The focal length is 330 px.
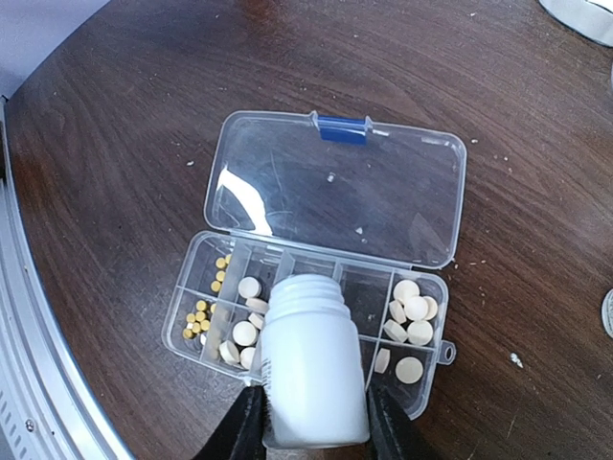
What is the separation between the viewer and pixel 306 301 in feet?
0.324

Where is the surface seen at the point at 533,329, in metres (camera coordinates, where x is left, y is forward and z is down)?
(-0.110, 0.129, 0.050)

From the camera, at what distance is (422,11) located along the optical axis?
0.230m

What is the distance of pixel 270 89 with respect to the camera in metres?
0.219

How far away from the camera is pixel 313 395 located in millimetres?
79

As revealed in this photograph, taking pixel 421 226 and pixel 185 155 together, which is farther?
pixel 185 155

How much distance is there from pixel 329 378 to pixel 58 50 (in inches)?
25.19

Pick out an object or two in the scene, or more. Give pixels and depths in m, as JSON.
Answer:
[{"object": "open organiser box", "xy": [334, 202], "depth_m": 0.166}, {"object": "white bottle", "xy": [311, 364], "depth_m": 0.085}]

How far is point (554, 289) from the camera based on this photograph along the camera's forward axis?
0.438 ft

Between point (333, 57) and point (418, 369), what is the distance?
214 mm

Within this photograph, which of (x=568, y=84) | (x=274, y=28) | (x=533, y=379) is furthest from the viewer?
(x=274, y=28)

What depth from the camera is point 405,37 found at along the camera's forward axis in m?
0.219

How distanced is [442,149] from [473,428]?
134 mm

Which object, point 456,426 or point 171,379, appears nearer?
point 456,426

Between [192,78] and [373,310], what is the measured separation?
23.3 cm

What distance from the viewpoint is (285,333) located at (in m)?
0.092

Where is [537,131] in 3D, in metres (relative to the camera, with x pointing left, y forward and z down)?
(-0.146, 0.168, -0.062)

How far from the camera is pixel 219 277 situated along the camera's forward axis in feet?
0.544
